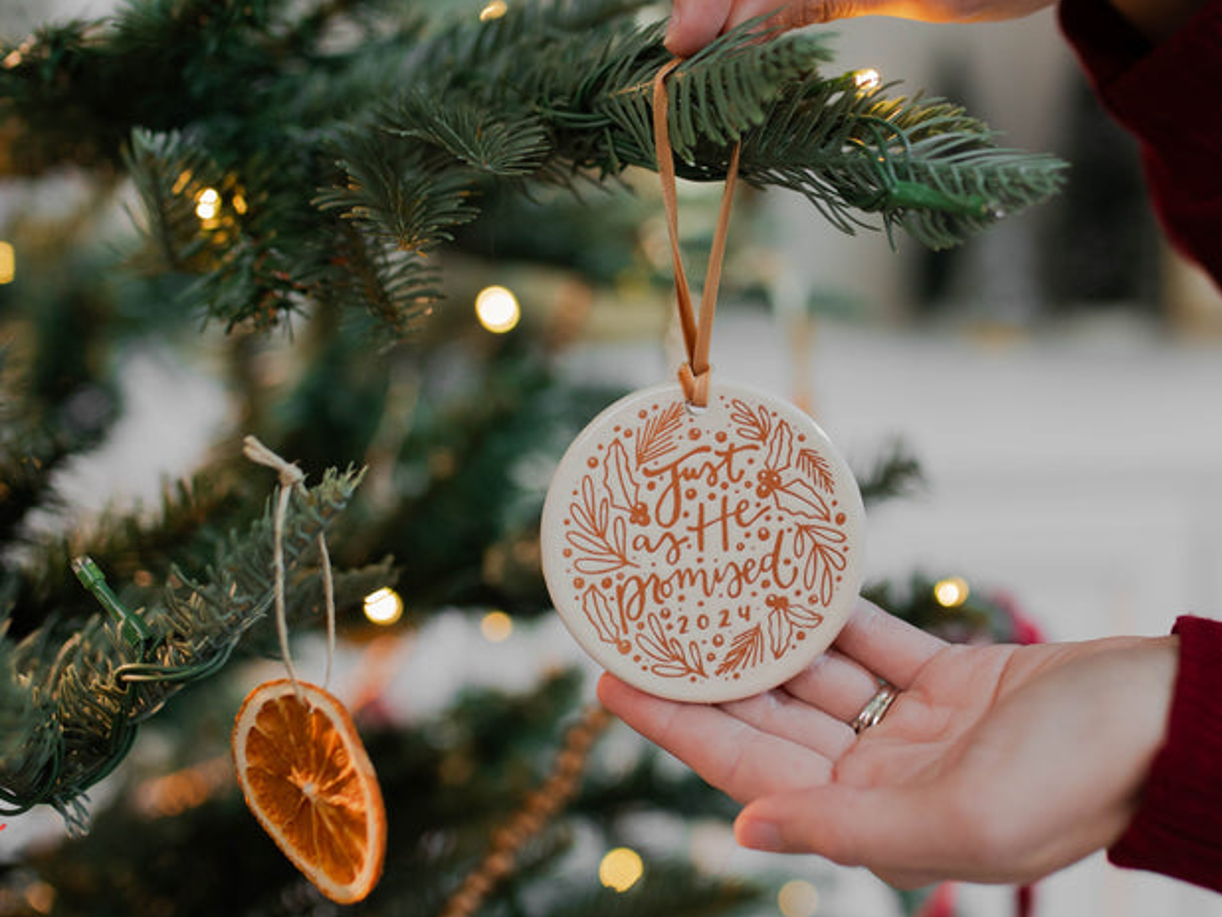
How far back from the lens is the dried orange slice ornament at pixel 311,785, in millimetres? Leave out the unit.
436
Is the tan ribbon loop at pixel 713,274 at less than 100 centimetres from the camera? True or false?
True
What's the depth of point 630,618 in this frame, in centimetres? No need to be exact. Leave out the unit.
47
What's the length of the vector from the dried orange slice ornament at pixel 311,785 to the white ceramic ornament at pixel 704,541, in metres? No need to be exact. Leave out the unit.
0.11
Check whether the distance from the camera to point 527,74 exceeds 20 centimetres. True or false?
True
